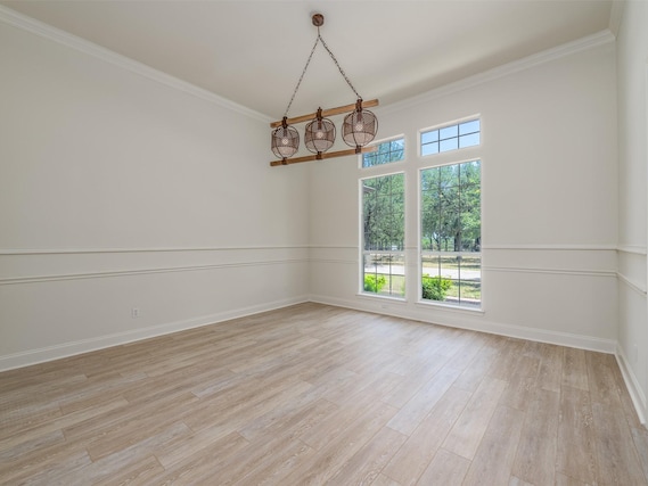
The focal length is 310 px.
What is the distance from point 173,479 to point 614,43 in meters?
5.28

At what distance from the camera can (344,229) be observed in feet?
18.0

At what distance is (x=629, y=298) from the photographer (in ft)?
8.84

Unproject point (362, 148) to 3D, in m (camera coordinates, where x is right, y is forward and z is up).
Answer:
(0.40, 3.19, 0.98)

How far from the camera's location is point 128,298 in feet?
11.8

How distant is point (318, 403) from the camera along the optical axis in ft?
7.54

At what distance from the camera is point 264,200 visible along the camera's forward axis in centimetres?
523

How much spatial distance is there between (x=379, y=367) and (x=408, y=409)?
2.35ft

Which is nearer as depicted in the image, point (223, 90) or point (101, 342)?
point (101, 342)

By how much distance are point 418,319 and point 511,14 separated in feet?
12.1

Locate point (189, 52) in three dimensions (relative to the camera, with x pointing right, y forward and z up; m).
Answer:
(-1.53, 3.45, 2.16)

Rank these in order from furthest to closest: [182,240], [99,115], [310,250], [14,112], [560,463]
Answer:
[310,250] → [182,240] → [99,115] → [14,112] → [560,463]

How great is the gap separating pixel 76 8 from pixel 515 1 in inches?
157

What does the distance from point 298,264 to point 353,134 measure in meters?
3.33

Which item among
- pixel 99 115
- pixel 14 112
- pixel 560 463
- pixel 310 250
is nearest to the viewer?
pixel 560 463

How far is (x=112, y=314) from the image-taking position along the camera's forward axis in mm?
3471

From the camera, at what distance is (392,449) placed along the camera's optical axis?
1802 millimetres

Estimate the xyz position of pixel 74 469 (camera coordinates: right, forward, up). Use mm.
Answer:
(-1349, 1630, -1225)

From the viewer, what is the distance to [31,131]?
2.96 metres

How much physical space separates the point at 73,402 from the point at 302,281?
3.92 metres

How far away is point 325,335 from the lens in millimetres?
3881

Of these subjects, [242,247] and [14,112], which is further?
[242,247]

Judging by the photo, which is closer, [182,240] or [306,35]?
[306,35]
